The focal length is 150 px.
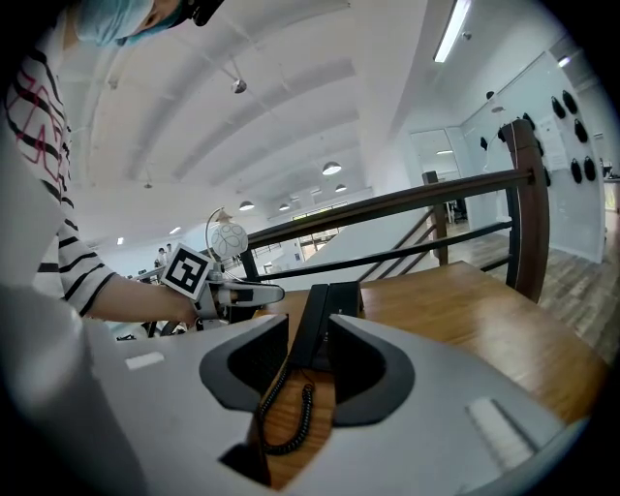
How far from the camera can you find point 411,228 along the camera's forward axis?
69.65 inches

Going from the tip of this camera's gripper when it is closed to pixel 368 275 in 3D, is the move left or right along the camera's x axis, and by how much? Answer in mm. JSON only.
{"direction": "right", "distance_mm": 878}

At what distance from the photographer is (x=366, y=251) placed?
6.501 feet

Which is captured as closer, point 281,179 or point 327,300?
point 327,300

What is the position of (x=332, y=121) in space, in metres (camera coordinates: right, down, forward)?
(0.728, -3.522, 3.423)

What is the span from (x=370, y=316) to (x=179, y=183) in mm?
6710

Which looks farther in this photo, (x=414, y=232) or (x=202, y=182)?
(x=202, y=182)

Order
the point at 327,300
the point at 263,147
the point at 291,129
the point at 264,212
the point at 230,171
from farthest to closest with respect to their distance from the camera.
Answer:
the point at 264,212 > the point at 230,171 > the point at 263,147 > the point at 291,129 > the point at 327,300

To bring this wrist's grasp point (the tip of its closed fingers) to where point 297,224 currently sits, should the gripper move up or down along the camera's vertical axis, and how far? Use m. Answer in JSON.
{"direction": "up", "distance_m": 0.145}

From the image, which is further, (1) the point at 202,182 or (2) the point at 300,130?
(1) the point at 202,182

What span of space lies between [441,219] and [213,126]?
15.992 ft

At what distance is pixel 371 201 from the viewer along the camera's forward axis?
1.717 ft

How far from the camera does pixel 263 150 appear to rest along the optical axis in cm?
412.6

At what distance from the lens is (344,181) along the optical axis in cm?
605.2

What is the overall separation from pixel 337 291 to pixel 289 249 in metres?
6.568

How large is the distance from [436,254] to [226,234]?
2.438 metres

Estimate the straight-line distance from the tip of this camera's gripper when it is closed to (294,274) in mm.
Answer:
628

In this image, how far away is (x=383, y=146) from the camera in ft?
9.314

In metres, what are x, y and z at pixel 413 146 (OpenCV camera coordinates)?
(2.224, -2.070, 2.343)

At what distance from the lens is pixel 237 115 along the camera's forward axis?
255.4 cm

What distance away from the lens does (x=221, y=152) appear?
11.850ft

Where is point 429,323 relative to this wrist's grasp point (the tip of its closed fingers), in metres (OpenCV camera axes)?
(0.273, 0.116, 0.136)

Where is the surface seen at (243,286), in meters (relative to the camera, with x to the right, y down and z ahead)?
(-0.103, 0.066, 0.223)

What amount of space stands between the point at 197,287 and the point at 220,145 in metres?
4.859

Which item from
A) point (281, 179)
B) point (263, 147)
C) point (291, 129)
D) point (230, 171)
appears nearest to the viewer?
point (291, 129)

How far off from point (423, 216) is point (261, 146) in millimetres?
4593

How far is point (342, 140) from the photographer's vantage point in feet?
14.268
